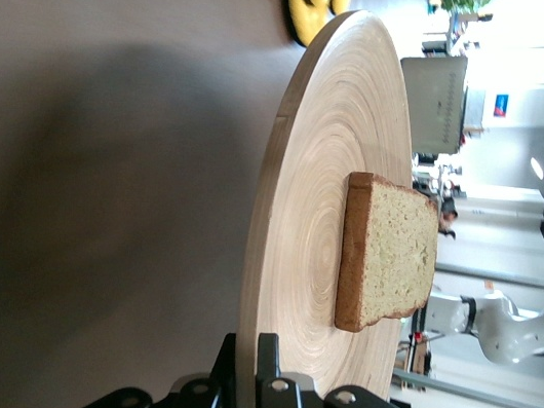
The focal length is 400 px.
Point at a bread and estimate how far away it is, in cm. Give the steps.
Position in the image: (390, 221)
Opposite edges: (382, 318), (395, 186)
Apparent size = √((395 - 382)² + (318 - 186)²) = 133 px
Physical size ≈ 9.7 cm
Distance = focal length × physical size / apparent size = 400 × 9.7 / 133 = 29.2 cm
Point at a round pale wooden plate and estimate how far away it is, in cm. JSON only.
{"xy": [342, 121], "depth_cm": 24.2}
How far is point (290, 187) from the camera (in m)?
0.202
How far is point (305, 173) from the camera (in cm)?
21.5
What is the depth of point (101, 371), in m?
0.214
